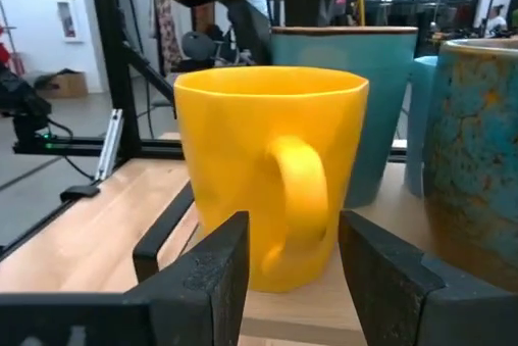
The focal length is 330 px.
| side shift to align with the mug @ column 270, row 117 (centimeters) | left: 0.9 |
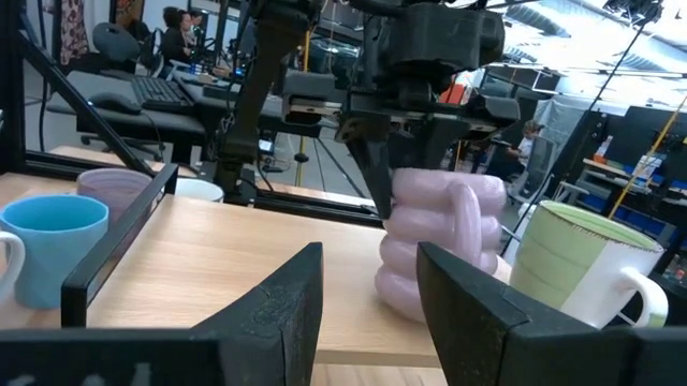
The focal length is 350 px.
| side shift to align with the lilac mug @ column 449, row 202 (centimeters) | right: 6.4 |
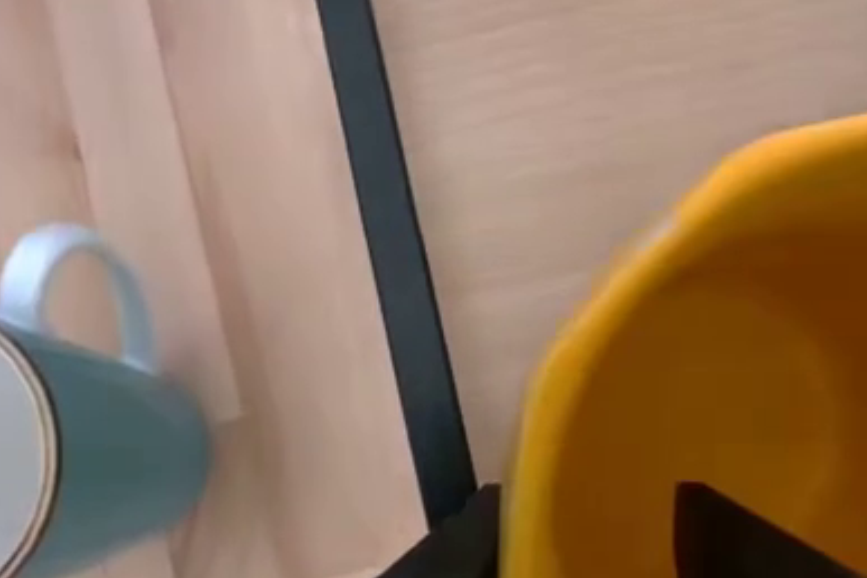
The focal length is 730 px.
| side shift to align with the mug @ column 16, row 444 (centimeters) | left: 15.5 |
